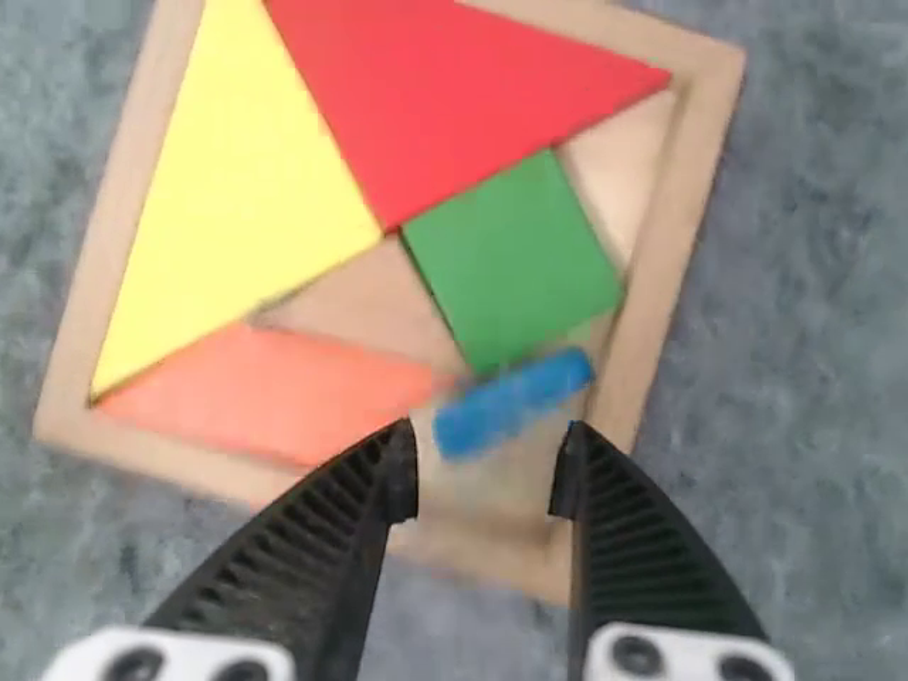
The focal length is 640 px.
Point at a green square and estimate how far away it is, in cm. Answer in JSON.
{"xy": [511, 256], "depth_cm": 14.7}
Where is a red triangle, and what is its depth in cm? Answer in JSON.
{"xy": [440, 92], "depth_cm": 14.6}
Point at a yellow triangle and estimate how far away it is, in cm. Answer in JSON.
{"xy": [234, 213], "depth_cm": 14.8}
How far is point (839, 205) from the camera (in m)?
0.146
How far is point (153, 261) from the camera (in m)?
0.148
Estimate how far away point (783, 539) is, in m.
0.149
